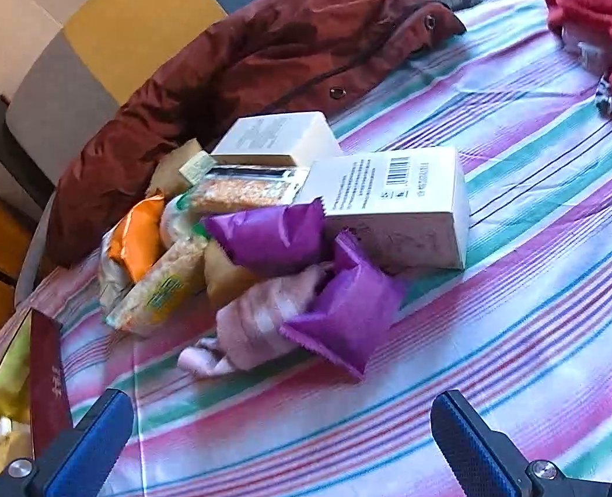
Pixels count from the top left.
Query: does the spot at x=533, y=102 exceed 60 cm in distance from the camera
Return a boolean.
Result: false
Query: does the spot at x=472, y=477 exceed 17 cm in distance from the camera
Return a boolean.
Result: false
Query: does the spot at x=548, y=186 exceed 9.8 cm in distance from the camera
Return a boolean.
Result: true
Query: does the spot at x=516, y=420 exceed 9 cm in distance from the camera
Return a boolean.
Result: true
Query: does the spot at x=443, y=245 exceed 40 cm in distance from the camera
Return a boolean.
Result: false
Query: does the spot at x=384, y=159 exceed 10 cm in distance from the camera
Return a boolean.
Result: true
